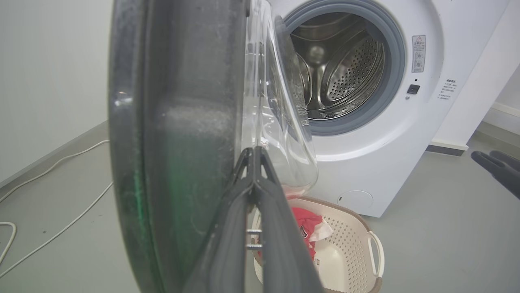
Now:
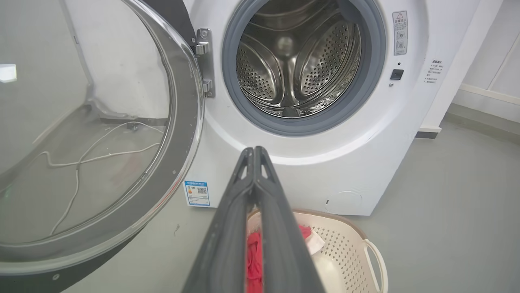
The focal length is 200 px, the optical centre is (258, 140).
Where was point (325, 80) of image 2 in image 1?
[351, 88]
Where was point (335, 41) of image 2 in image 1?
[364, 53]
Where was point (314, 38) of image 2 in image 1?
[344, 49]
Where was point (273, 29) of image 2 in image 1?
[307, 39]
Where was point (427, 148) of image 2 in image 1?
[450, 164]
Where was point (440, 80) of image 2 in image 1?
[453, 98]
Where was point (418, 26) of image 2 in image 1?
[435, 49]
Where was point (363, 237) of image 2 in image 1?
[368, 230]
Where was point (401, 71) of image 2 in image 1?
[417, 86]
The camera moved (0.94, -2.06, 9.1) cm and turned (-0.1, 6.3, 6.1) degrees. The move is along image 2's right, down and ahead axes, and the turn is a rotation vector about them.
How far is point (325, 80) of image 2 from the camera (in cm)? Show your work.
Match in image 1: (351, 88)
Lens distortion: small
Corrected for the turn = (351, 88) rotated by (0.1, -6.3, -6.1) degrees = (320, 82)
Parallax in x = 320 - 325 = -5 px, too small to triangulate
Estimated depth ≈ 78.0 cm
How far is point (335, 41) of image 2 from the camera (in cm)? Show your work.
Match in image 1: (364, 53)
Lens distortion: small
Corrected for the turn = (364, 53) rotated by (0.1, -6.3, -6.1) degrees = (328, 48)
Parallax in x = 328 - 335 = -7 px, too small to triangulate
Estimated depth ≈ 71.9 cm
